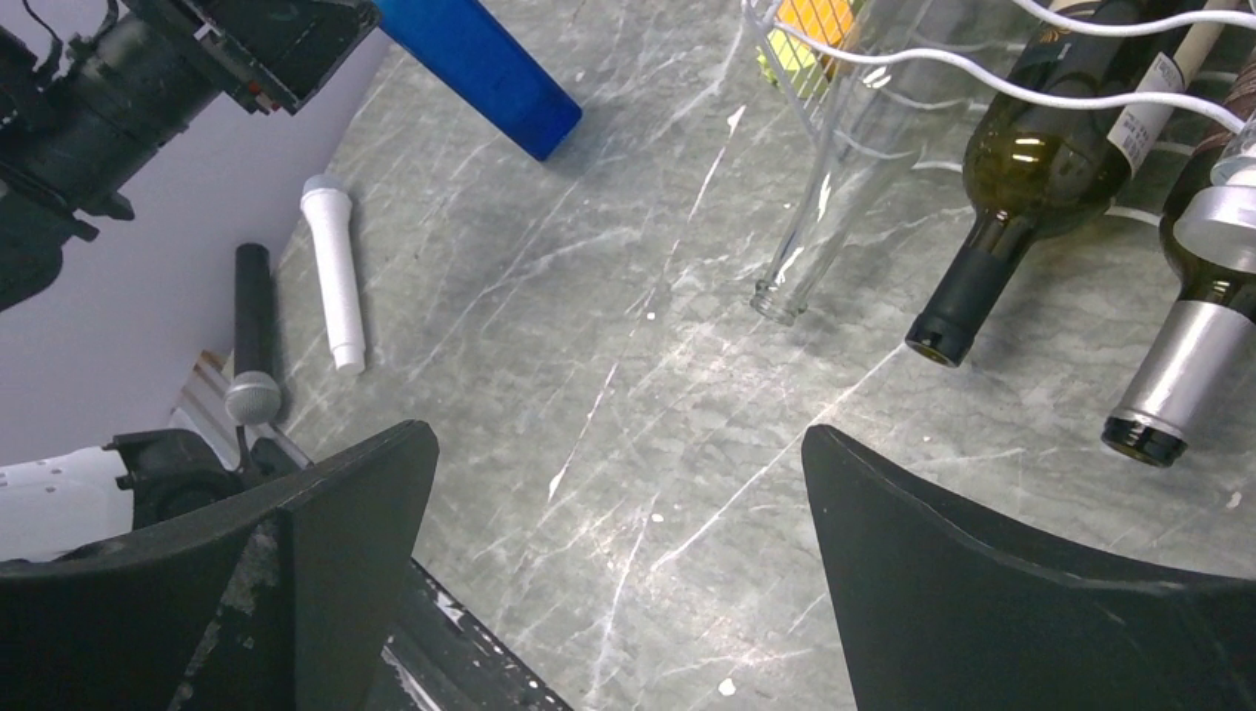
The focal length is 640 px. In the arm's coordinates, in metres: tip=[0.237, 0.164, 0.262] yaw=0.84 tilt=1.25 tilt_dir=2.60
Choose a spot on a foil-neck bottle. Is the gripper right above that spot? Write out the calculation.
Foil-neck bottle: at (1187, 357)
Where the gripper would land: (858, 516)
Error right in the image ≈ 0.152 m
Error up in the image ≈ 0.054 m
Image right, in the arm's axes = (cos(yaw), sin(yaw)) = (cos(0.84), sin(0.84)) = (0.667, 0.745)
Image up, in the arm's axes = (-sin(yaw), cos(yaw)) = (-0.745, 0.667)
Move = error right × image right + error up × image up = 0.152 × (0.667, 0.745) + 0.054 × (-0.745, 0.667) = (0.061, 0.149) m
Target = tip + move = (0.237, 0.164) + (0.061, 0.149) = (0.298, 0.313) m
Distance to move = √(0.061² + 0.149²) = 0.161 m
Lined up (within 0.02 m)? 0.161 ≥ 0.02, so no
